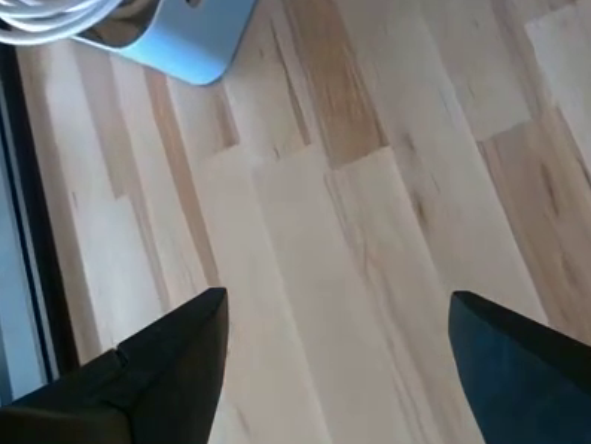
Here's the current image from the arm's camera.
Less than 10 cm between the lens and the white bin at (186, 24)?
nope
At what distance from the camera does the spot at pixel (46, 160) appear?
about 40.8 cm
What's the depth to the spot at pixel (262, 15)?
about 33.4 cm
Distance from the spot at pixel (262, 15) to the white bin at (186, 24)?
about 7.1 cm
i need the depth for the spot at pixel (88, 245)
about 38.0 cm
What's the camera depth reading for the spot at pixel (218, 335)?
about 9.4 cm
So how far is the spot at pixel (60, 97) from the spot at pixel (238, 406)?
about 29.3 cm
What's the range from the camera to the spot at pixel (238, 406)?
about 31.3 cm
